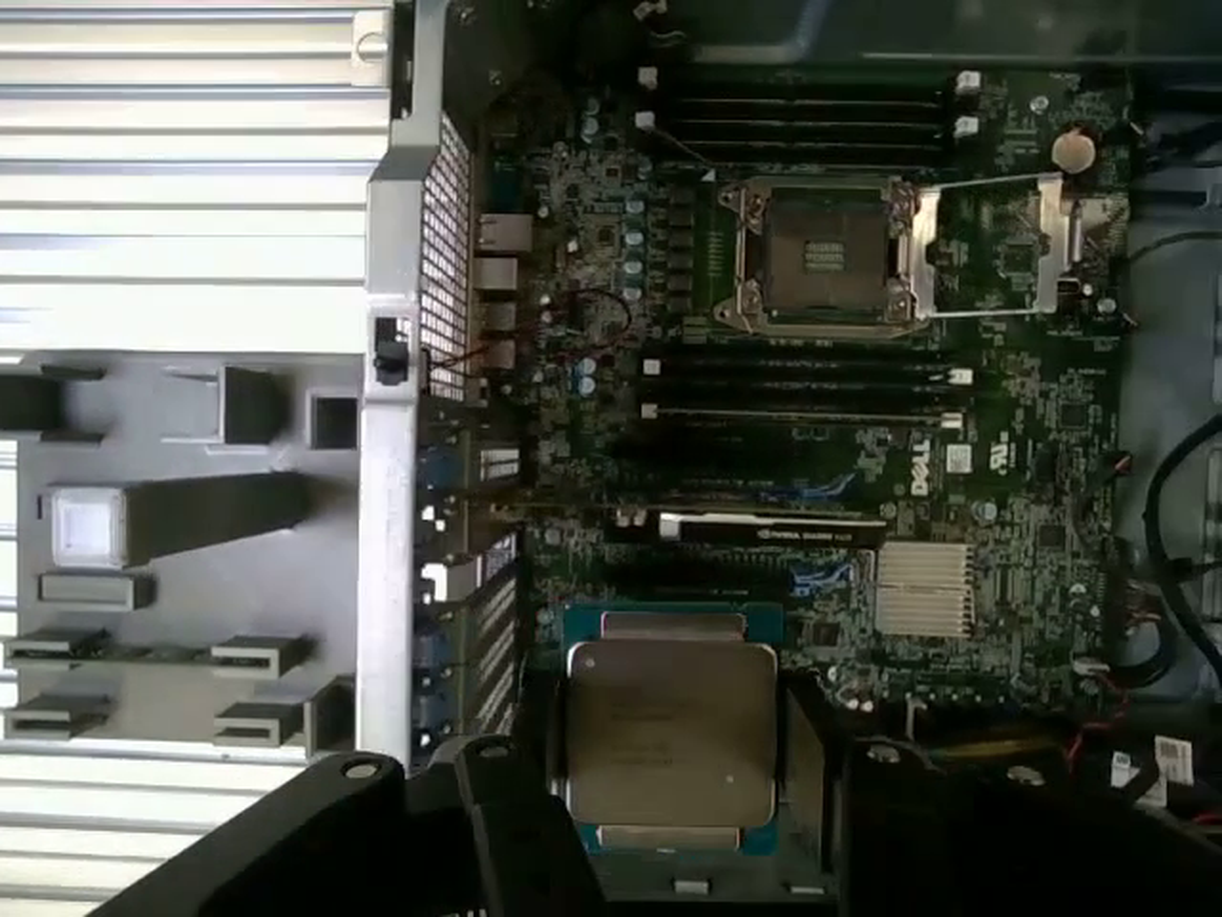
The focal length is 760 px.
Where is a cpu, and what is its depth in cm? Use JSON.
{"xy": [667, 730], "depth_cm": 15.5}
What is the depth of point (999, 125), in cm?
35.8
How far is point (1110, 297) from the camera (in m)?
0.36
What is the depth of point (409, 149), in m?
0.23
